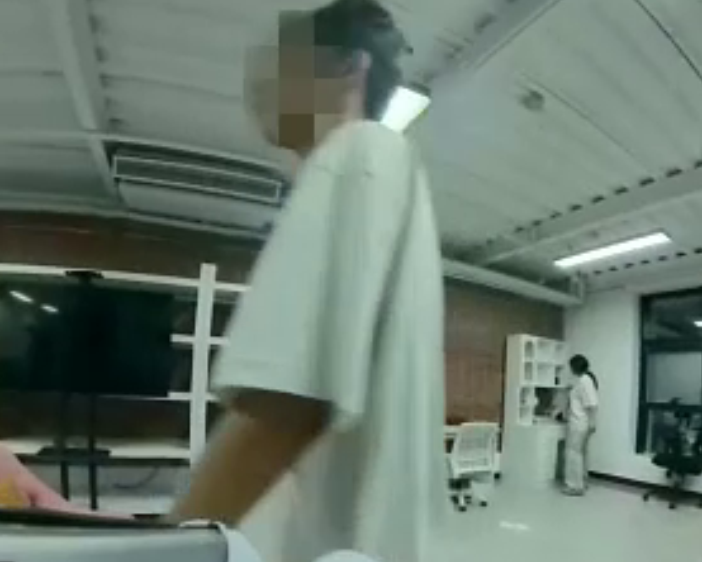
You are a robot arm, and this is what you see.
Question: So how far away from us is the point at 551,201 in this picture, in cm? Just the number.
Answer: 320.6

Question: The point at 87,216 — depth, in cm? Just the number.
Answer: 330.9

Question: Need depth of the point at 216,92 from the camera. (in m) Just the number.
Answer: 2.362

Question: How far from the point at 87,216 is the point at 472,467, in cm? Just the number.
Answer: 421.6

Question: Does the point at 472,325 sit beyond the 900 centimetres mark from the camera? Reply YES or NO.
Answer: NO

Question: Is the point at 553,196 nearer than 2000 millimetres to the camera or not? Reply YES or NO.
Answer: NO

